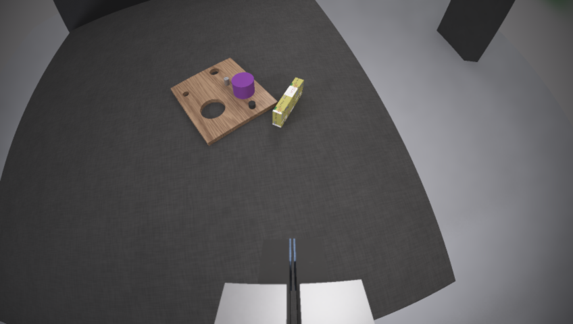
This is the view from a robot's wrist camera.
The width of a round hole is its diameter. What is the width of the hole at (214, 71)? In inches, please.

0.9 inches.

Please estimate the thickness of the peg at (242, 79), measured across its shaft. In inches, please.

1.7 inches.

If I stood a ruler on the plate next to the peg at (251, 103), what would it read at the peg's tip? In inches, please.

0.4 inches.

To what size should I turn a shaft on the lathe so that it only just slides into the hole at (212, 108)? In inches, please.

1.9 inches.

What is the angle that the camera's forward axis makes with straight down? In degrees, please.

28 deg.

